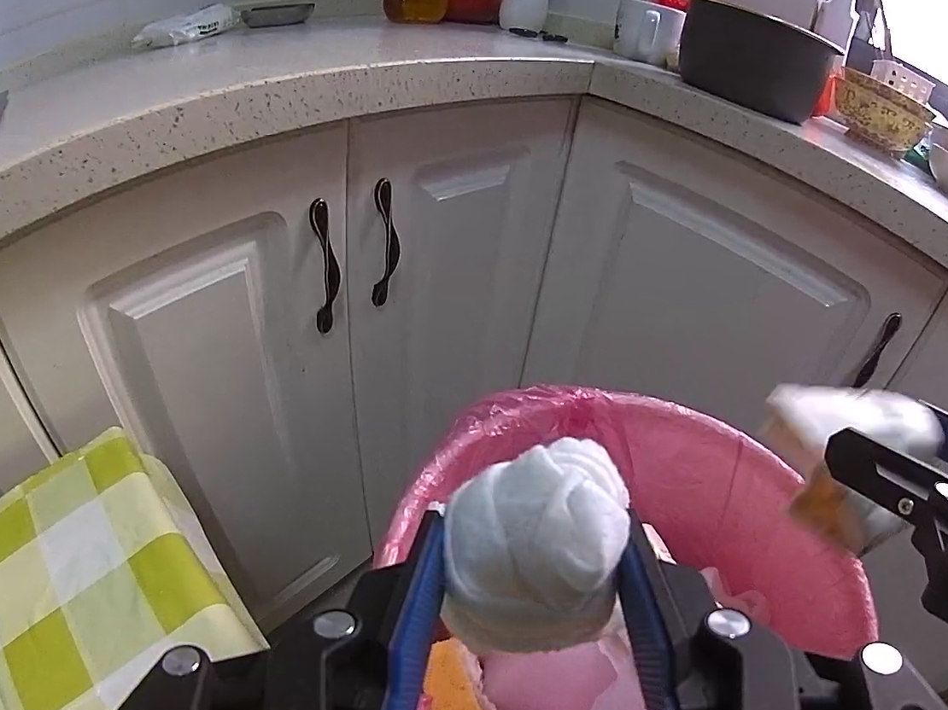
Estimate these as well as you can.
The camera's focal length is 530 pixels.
> Give me the range from the camera to the orange-yellow scrap. Tell me briefly.
About 22.7 centimeters.
> Would you mind estimating how wide the wadded white paper towel is? Tell me briefly.
roughly 3.9 centimeters
> how far is the orange-yellow scrap at [456, 698] from the wadded white paper towel at [537, 544] in real life
Tell me briefly.
Roughly 17.4 centimeters in a straight line.
